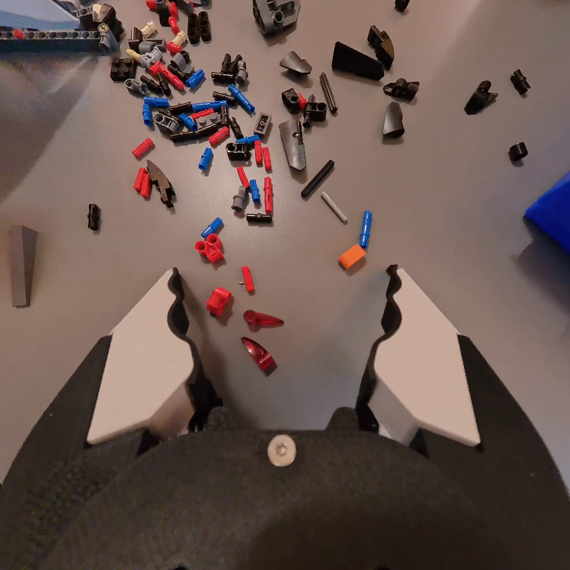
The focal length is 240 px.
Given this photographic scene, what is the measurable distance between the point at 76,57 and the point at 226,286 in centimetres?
21.4

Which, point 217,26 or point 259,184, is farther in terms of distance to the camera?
point 217,26

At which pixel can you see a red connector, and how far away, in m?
(219, 300), 0.133 m

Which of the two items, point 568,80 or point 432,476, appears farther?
point 568,80

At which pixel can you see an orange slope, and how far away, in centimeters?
(352, 256), 14.1 centimeters

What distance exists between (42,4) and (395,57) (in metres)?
0.234

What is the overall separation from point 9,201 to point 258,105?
179 mm

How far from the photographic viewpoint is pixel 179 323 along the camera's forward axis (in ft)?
0.318

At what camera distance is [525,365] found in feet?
0.442

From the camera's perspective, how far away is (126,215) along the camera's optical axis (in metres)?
0.156

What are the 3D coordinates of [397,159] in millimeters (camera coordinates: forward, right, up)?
(161, 76, 85)

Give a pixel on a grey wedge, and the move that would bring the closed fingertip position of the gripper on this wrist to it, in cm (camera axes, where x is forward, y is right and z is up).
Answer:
(21, 265), offset (-0.8, -16.0, -0.3)

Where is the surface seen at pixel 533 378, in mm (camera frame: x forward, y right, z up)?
(133, 138, -52)

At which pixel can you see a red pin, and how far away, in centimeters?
(247,278), 14.2 centimeters

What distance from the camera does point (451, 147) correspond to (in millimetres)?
162

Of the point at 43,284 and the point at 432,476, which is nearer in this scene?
the point at 432,476

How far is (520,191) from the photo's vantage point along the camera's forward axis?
0.155m

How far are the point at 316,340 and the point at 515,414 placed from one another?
3.49 inches

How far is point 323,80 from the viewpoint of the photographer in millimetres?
169

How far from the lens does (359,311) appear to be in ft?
0.467

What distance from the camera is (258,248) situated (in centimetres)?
15.1
